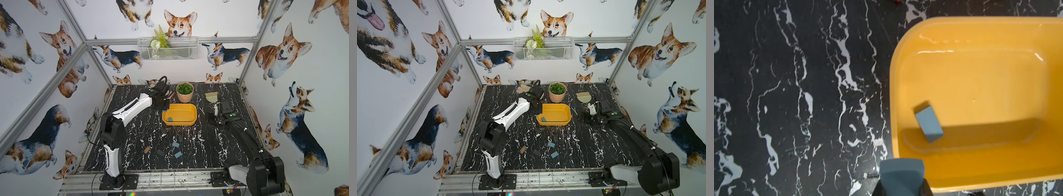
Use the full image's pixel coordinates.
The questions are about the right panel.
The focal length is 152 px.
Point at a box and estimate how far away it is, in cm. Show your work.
Location: (929, 122)
Endpoints: (922, 109), (937, 139)
Span in the image = sqrt((937 - 922)^2 + (139 - 109)^2) = 34 px
True span ≈ 4.4 cm
Distance from the camera = focal length * true span / span in the image = 152 * 4.4 / 34 = 19.7 cm
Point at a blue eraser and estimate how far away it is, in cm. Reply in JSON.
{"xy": [901, 171], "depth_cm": 8.2}
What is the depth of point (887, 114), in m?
0.21
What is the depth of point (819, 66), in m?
0.19
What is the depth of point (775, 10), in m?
0.18
